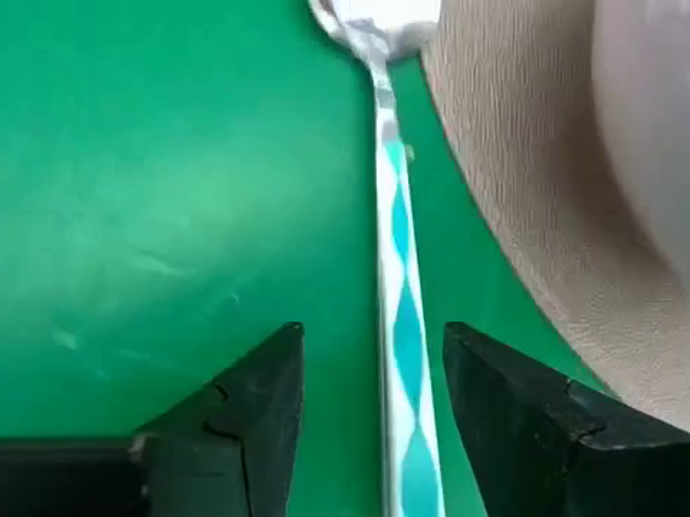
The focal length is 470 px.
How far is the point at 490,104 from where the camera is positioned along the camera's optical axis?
0.477 feet

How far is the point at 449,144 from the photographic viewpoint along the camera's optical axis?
0.456ft

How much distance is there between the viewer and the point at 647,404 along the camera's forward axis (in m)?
0.15

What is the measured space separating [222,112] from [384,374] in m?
0.08

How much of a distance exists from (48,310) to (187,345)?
3.1cm

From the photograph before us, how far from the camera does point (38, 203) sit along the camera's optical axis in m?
0.10

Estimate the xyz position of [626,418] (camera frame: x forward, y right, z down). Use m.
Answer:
(0.063, 0.038, 0.022)

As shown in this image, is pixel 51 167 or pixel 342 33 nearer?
pixel 51 167

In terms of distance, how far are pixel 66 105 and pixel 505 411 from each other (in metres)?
0.11

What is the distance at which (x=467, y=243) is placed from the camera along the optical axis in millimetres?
137

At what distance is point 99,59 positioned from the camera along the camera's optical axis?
0.361 ft

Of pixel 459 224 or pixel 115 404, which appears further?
pixel 459 224

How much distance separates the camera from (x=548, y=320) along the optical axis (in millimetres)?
142

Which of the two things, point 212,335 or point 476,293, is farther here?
point 476,293

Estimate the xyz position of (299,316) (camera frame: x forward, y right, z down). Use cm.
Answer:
(11.7, -1.1, 1.5)

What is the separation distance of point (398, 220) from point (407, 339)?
3.2 cm

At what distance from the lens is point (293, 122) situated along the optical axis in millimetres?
124

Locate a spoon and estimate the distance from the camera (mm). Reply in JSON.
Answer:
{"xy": [397, 246], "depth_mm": 126}
